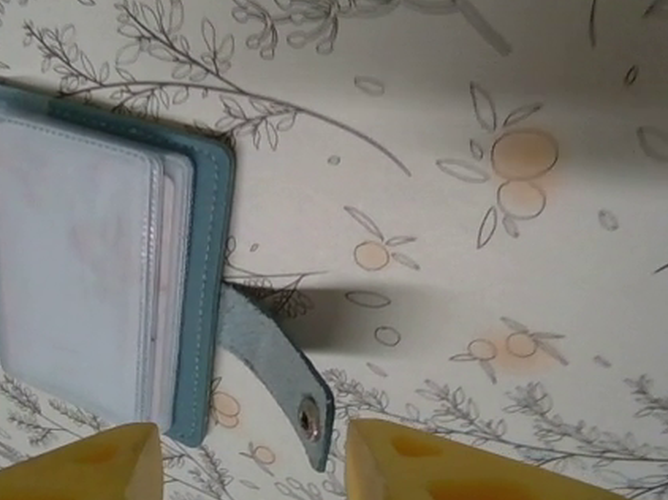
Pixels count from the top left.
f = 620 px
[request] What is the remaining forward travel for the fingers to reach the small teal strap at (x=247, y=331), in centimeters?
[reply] 7 centimeters
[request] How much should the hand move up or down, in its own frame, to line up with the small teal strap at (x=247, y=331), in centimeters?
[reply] down 3 centimeters
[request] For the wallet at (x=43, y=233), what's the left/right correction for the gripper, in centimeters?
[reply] left 6 centimeters
